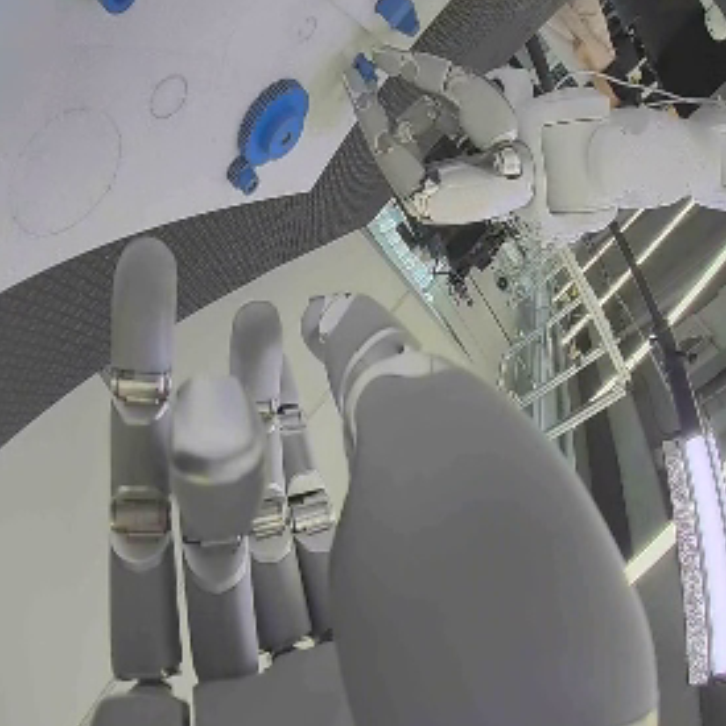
pixel column 685, row 434 camera range: 49 cm
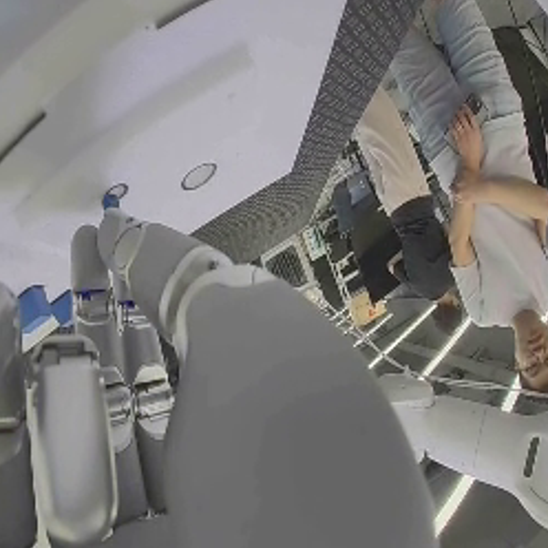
pixel column 25, row 188 camera range: 8 cm
